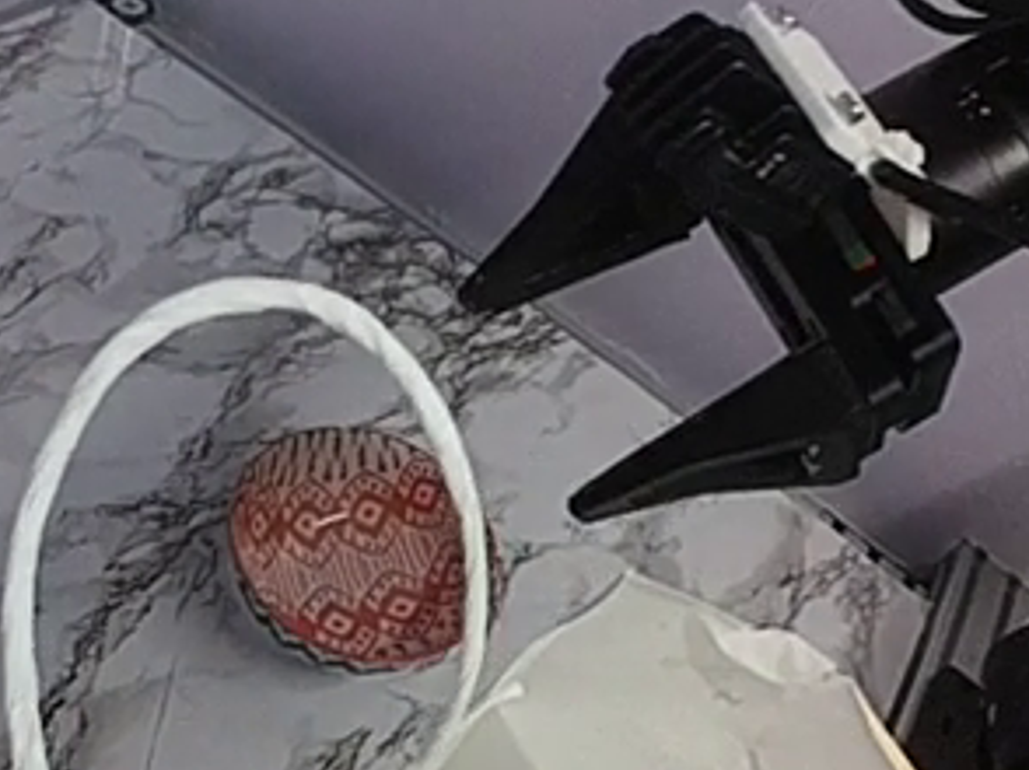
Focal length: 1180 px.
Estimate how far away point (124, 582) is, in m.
0.50
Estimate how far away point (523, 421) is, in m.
0.65
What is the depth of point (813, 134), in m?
0.21
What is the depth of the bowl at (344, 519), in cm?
52.2
